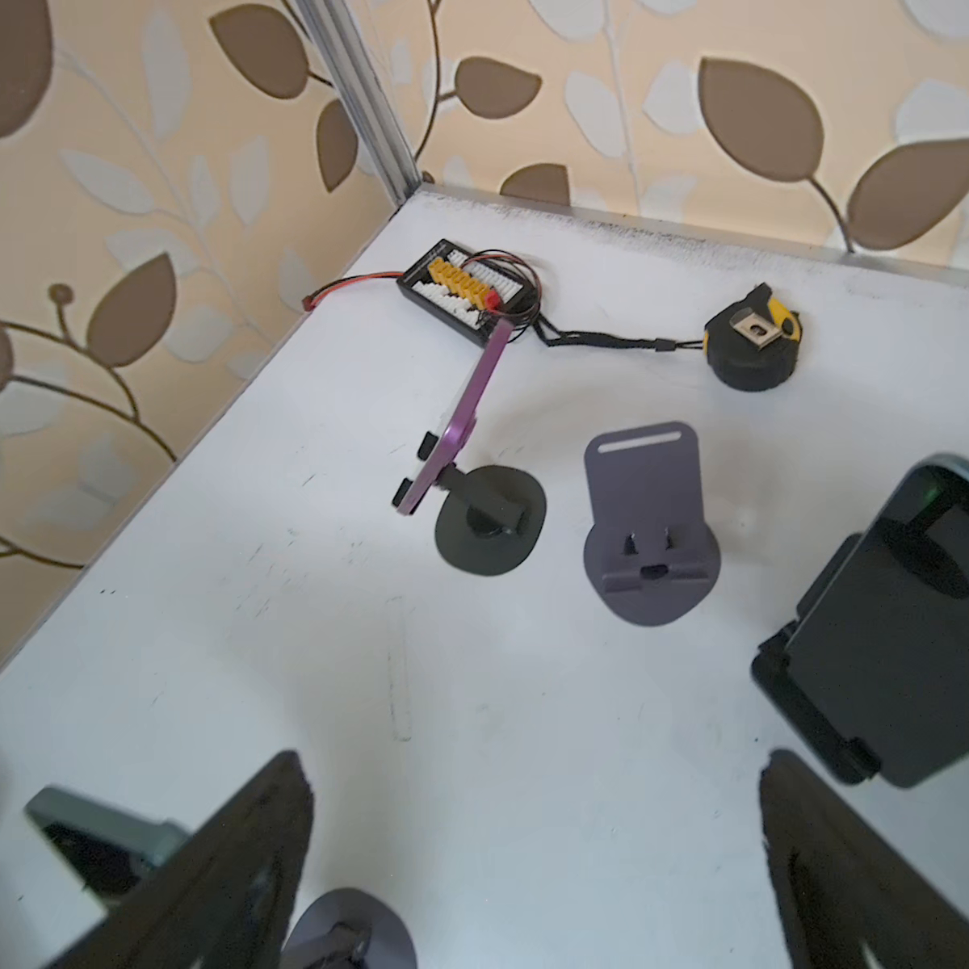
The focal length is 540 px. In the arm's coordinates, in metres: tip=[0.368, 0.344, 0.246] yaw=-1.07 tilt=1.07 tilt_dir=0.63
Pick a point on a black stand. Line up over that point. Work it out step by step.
Black stand: pixel (781, 679)
Spot straight below the gripper: (637, 830)
Gap right in the image ≈ 0.085 m
Gap up in the image ≈ 0.063 m
Image right, in the arm's axes = (cos(yaw), sin(yaw)) = (cos(-1.07), sin(-1.07)) = (0.480, -0.877)
Image up, in the arm's axes = (-sin(yaw), cos(yaw)) = (0.877, 0.480)
Move = gap right * image right + gap up * image up = 0.085 * (0.480, -0.877) + 0.063 * (0.877, 0.480) = (0.096, -0.044) m
Goal = tip + move = (0.368, 0.344) + (0.096, -0.044) = (0.464, 0.300) m
Distance to move = sqrt(0.096^2 + (-0.044)^2) = 0.106 m
Lined up before moving (within 0.02 m)? 0.106 >= 0.02, so no
